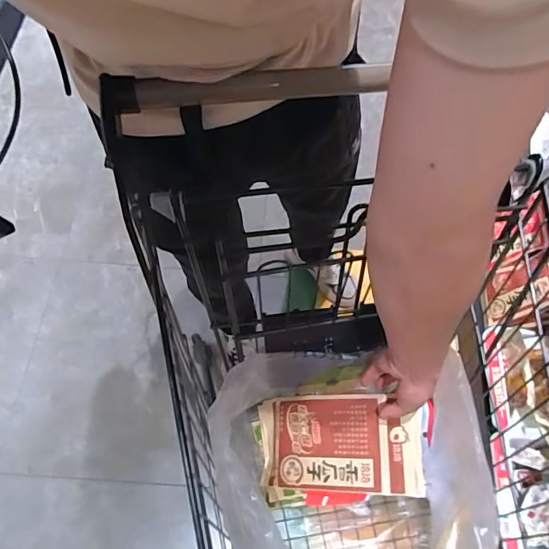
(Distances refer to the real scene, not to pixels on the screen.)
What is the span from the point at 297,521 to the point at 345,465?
176mm

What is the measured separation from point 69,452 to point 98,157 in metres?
0.96

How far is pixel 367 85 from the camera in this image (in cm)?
41.3

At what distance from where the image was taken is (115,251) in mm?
1302

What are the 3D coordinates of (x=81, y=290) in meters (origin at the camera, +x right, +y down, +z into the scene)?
(-0.587, 0.055, 1.296)

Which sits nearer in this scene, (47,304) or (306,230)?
(306,230)

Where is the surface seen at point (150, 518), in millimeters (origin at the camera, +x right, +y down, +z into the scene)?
(-293, 579, 965)

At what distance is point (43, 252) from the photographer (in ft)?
4.48

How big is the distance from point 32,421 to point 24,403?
2.29 inches

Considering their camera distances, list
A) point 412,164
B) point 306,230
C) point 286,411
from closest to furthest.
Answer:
point 412,164
point 286,411
point 306,230

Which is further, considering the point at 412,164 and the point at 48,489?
the point at 48,489

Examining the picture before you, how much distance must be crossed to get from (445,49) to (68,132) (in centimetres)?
161.8

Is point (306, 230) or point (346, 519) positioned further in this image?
point (306, 230)

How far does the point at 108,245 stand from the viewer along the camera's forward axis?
1.31 metres

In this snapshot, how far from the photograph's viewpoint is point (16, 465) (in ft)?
3.45

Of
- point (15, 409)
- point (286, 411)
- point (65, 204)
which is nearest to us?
point (286, 411)

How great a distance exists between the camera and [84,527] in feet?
3.21

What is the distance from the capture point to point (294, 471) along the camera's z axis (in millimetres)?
573

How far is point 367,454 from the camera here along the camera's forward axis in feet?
1.80

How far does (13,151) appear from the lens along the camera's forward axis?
151.1cm

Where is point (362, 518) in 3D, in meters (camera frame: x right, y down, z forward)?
(0.140, 0.389, 0.643)

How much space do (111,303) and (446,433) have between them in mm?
991

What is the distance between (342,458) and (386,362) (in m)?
0.17
